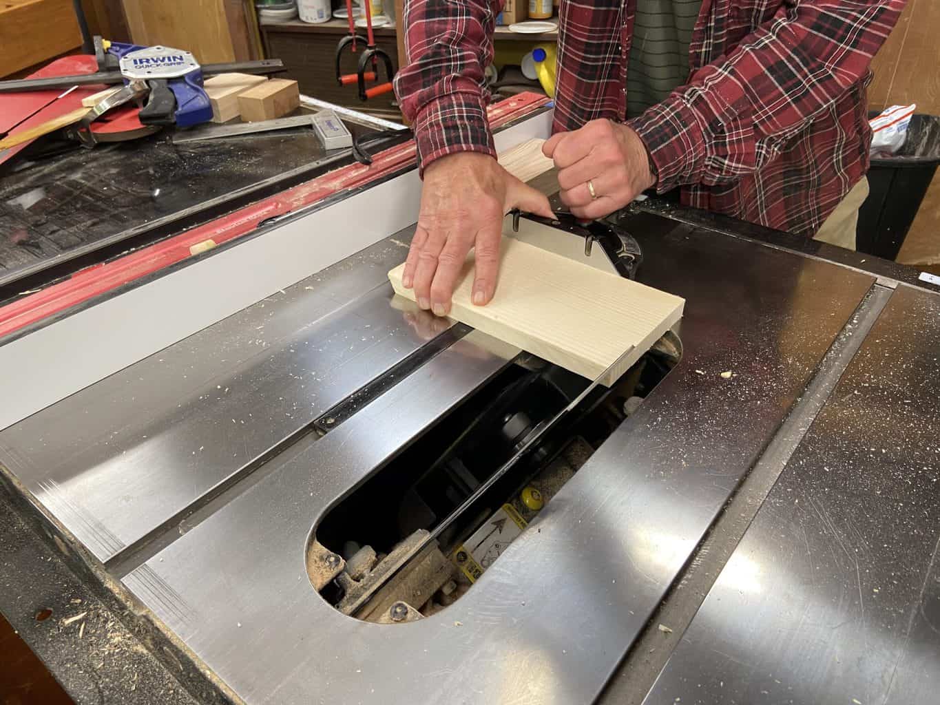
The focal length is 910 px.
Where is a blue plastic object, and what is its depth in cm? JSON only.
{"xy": [180, 89], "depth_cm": 114.0}
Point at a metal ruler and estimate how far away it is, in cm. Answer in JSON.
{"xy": [242, 128], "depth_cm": 111.0}
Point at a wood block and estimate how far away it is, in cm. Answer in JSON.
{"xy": [563, 311], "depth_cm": 79.5}
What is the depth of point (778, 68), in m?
0.862
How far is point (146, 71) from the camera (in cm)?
114.6
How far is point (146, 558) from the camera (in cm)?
64.5
